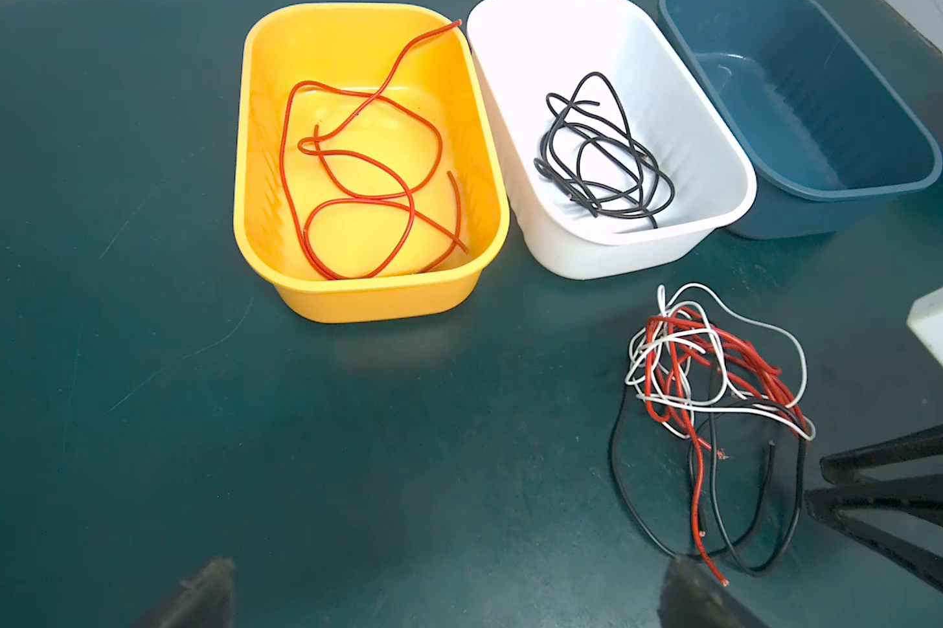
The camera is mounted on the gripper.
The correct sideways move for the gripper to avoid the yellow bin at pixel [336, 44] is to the right.
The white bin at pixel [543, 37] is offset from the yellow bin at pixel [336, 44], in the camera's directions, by 0.180 m to the right, 0.032 m up and 0.040 m forward.
